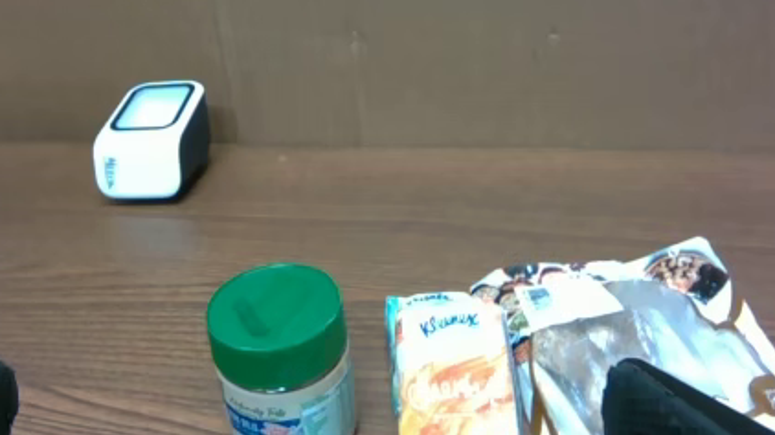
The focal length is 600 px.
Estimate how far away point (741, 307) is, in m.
0.32
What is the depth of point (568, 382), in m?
0.29
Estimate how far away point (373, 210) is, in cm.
52.0
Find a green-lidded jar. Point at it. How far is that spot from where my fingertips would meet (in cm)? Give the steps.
Where the fingertips would meet: pixel (318, 386), depth ~ 9.5 cm
Green-lidded jar: pixel (278, 334), depth ~ 26.1 cm
Forward = object depth - fingertip depth = 26.1 - 9.5 = 16.6 cm
Right of the fingertips ~ -1.8 cm
Down from the fingertips ~ 3.8 cm
Distance = sqrt(forward**2 + right**2 + down**2) = sqrt(16.6**2 + (-1.8)**2 + 3.8**2) = 17.1 cm
